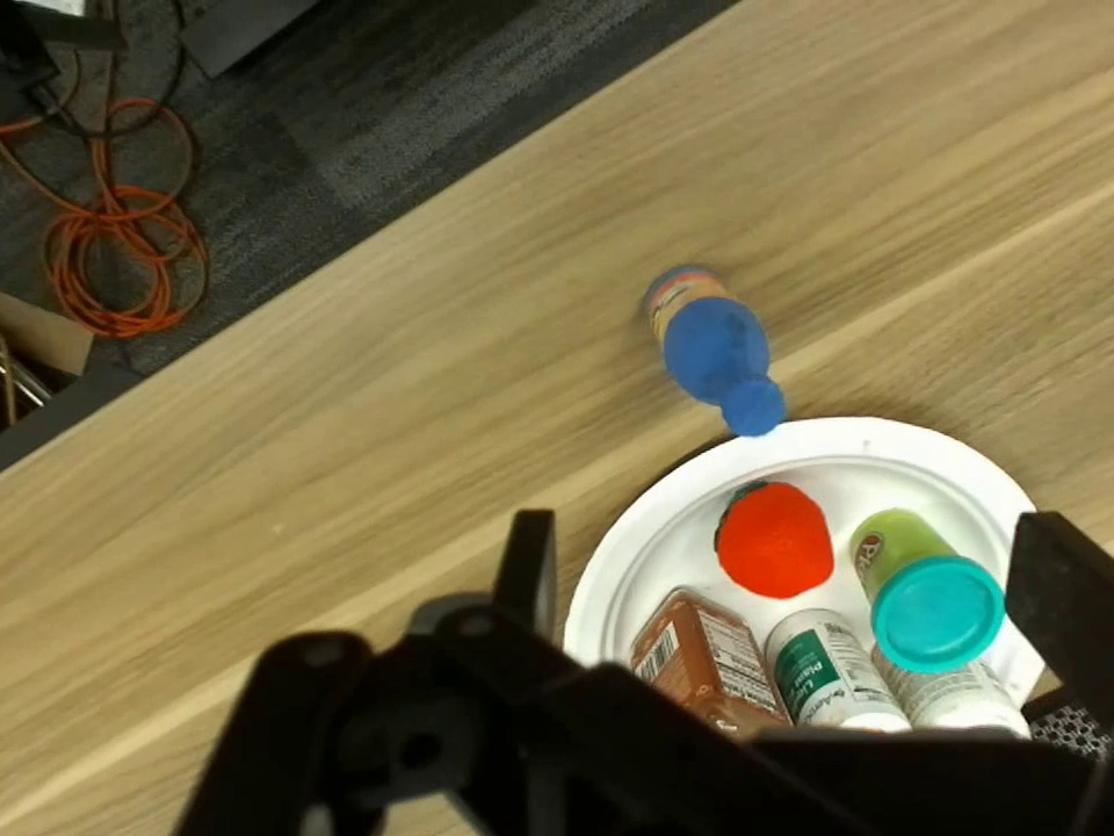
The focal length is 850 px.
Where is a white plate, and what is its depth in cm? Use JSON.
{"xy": [872, 466], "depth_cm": 35.8}
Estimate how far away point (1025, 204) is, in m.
0.33
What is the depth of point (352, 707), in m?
0.10
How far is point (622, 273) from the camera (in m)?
0.32
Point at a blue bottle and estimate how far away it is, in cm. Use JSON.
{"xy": [707, 329], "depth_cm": 25.8}
